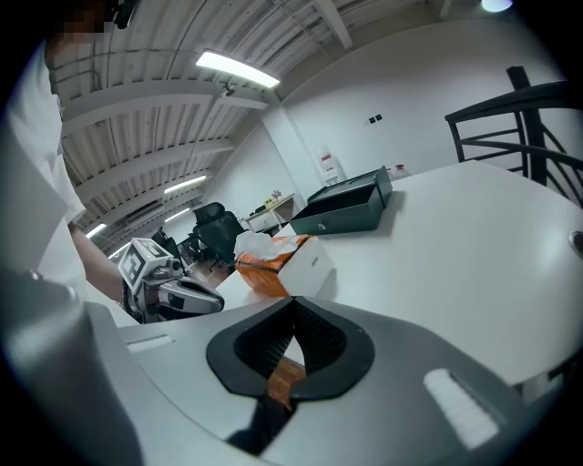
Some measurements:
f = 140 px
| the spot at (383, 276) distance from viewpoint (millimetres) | 144 |
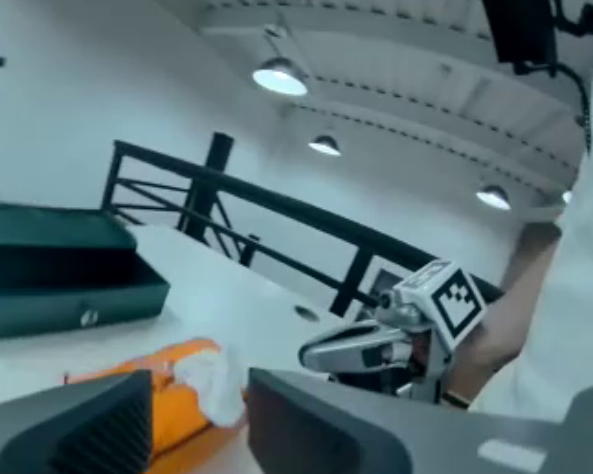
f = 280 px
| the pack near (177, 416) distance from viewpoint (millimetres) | 143 |
